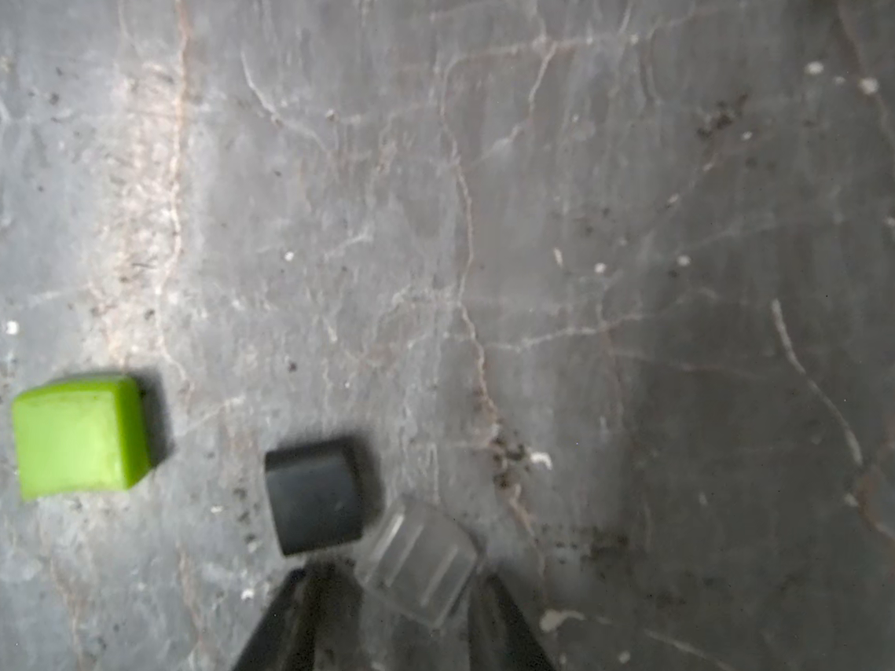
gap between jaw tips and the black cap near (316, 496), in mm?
about 25 millimetres

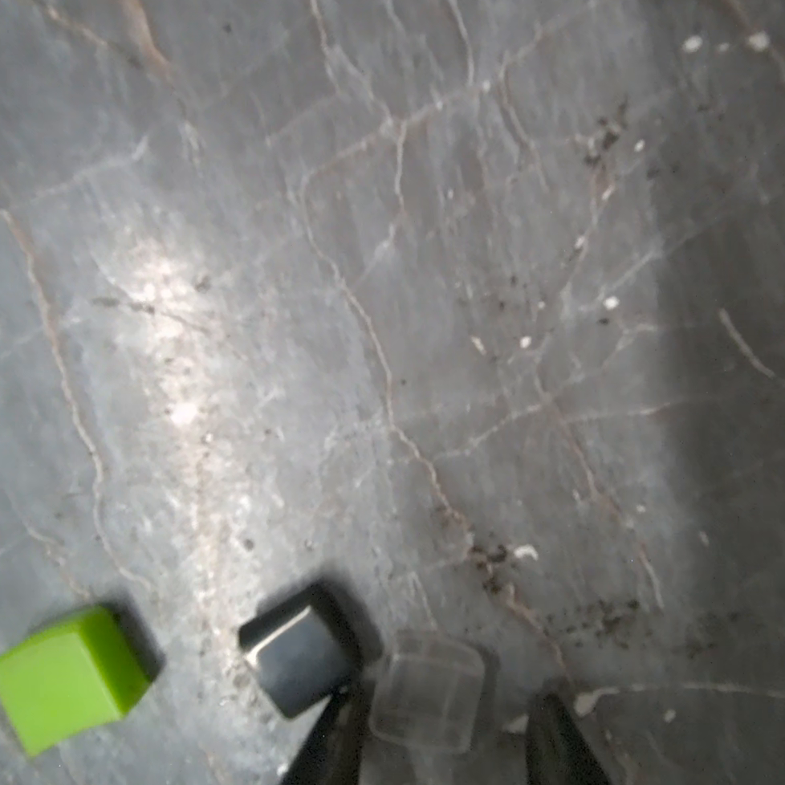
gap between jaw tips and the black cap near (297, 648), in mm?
about 31 millimetres

